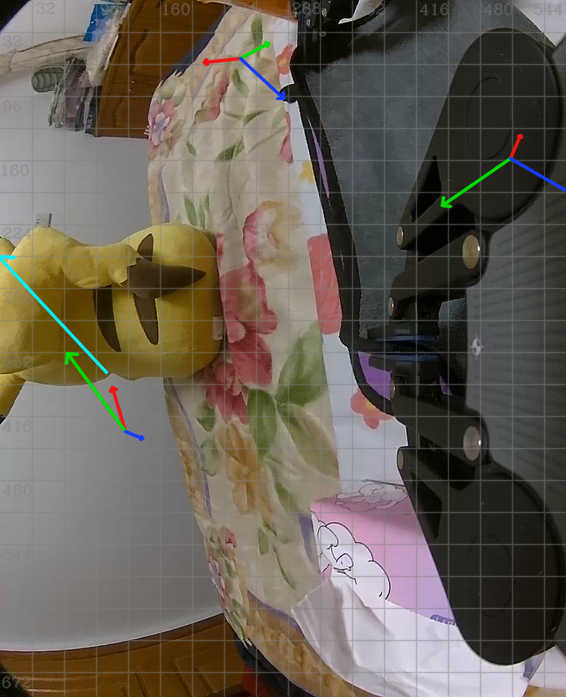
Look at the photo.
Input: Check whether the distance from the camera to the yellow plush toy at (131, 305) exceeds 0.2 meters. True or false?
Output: True.
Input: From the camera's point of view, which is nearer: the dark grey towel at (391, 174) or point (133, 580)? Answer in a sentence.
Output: The dark grey towel at (391, 174) sits closer.
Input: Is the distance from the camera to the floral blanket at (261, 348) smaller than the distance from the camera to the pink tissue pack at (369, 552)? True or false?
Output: False.
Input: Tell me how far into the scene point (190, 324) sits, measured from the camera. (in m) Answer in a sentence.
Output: That's 0.395 meters.
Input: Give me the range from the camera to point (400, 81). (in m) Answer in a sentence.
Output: I'd say 0.152 meters.
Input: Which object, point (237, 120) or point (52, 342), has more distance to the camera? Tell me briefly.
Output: Probably point (237, 120).
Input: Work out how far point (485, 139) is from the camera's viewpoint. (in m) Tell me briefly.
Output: 0.048 meters or so.
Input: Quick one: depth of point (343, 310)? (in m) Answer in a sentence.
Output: The camera is 0.212 meters from point (343, 310).
